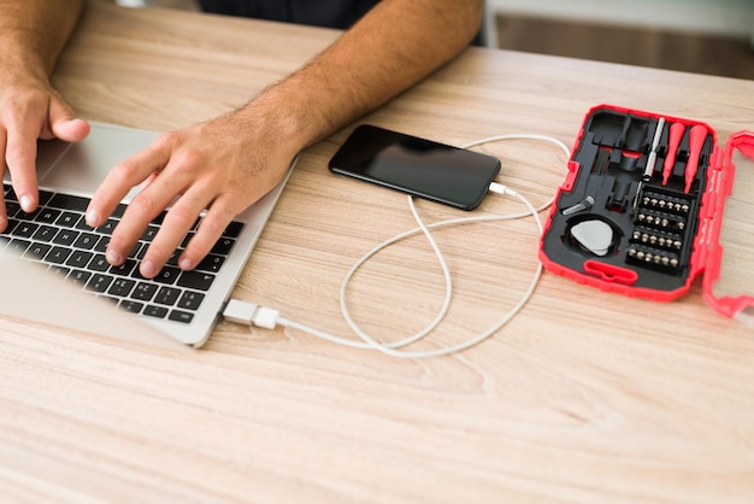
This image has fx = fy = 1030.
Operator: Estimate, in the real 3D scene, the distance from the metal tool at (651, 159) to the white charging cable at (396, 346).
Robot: It's about 28.4 centimeters.
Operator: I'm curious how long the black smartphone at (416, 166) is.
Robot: My estimate is 14.1 centimeters.
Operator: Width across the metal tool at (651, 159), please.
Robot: About 0.8 centimeters across.
